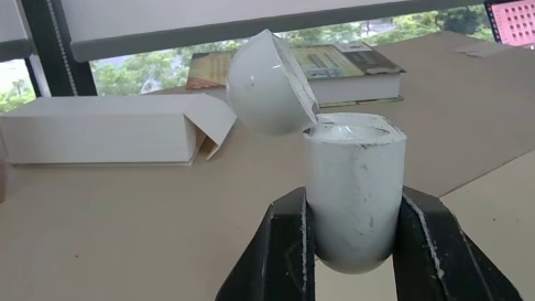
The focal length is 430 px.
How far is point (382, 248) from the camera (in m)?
0.083
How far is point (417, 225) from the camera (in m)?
0.076
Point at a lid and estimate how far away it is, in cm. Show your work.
Pixel: (270, 96)
Endpoints: (244, 45), (289, 131)
Size in pixels = √((289 - 244)² + (131 - 45)²) = 97 px
Real size ≈ 2.0 cm
Depth = focal length · real size / size in pixels = 430 · 2.0 / 97 = 8.9 cm
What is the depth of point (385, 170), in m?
0.079
